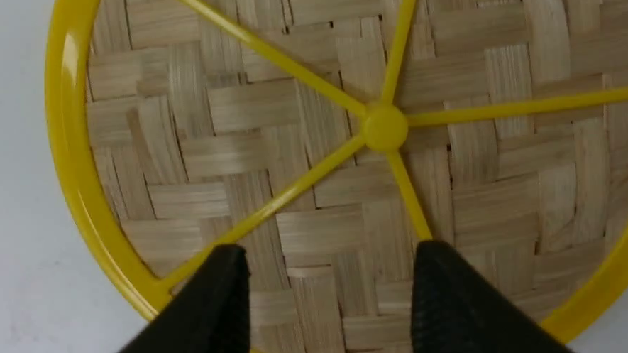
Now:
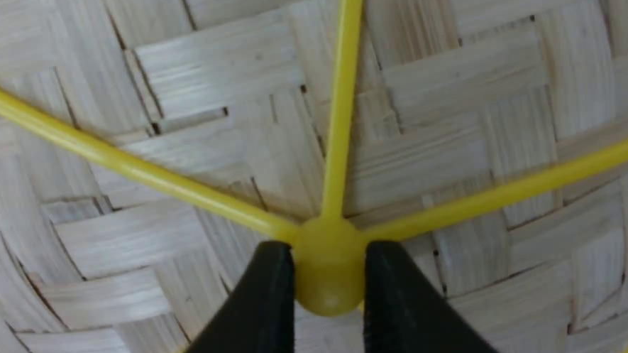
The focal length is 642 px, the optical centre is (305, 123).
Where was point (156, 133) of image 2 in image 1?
[287, 33]
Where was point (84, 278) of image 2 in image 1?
[214, 133]
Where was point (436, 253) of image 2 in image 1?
[448, 148]
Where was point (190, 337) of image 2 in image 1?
[274, 193]
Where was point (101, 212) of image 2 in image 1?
[240, 83]
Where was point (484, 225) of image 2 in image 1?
[484, 134]
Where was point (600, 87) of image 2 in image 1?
[563, 52]
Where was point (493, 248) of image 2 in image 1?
[488, 153]
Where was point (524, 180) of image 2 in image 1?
[512, 106]
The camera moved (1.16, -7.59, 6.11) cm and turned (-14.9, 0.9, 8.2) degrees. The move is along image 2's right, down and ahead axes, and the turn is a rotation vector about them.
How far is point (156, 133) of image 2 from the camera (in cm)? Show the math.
In image 1: (287, 33)
Lens distortion: small
Without the rotation = (287, 33) rotated by (14.9, -0.9, -8.2) degrees = (249, -143)
Parallax in y = -143 − 133 = -276 px
Pixels from centre = -143 − 123 = -266 px
Depth = (focal length × move down − pixels from centre × move ahead) / parallax = (642 × (-7.59) − (-266) × 6.11) / (-276) = (-4872.78 − (-1625.26)) / (-276) = -3247.52 / (-276) = 11.8 cm
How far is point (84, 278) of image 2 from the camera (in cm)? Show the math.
In image 1: (214, 133)
Lens distortion: small
Without the rotation = (214, 133) rotated by (14.9, -0.9, -8.2) degrees = (191, -22)
Parallax in y = -22 − 278 = -300 px
Pixels from centre = -22 − 123 = -145 px
Depth = (focal length × move down − pixels from centre × move ahead) / parallax = (642 × (-7.59) − (-145) × 6.11) / (-300) = (-4872.78 − (-885.95)) / (-300) = -3986.83 / (-300) = 13.3 cm
